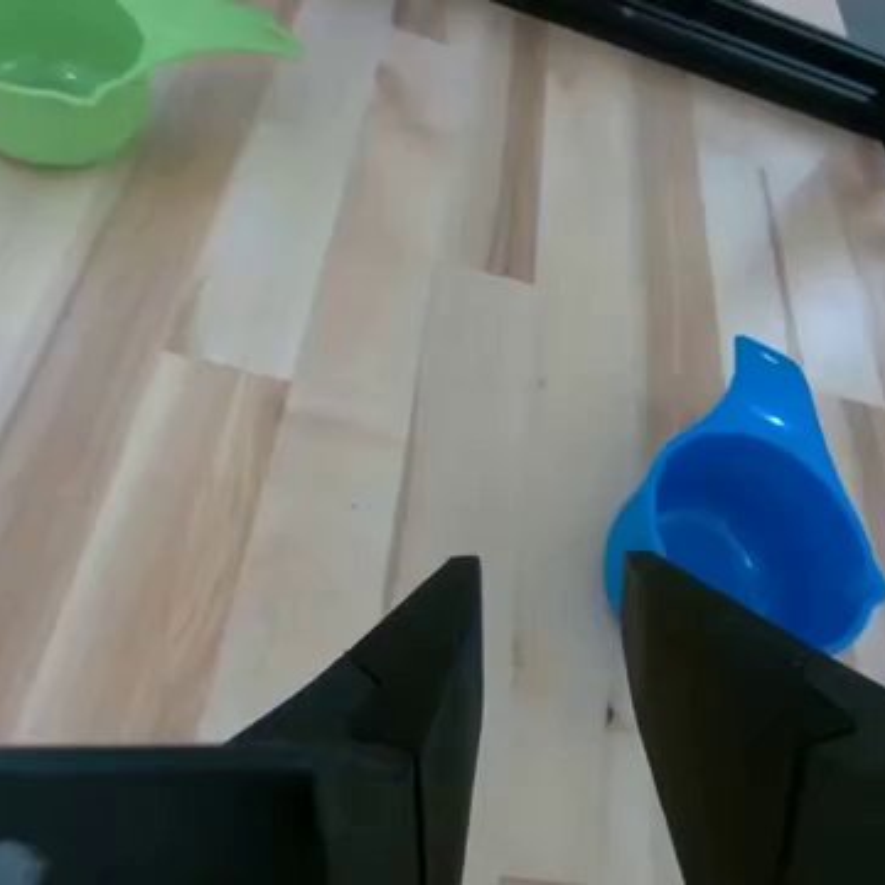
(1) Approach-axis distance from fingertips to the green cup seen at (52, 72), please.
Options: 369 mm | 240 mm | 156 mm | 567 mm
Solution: 240 mm
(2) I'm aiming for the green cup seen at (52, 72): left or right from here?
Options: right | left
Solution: left
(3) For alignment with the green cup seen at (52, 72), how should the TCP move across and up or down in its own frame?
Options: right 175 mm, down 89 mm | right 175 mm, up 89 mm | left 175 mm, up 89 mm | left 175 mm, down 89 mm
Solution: left 175 mm, up 89 mm
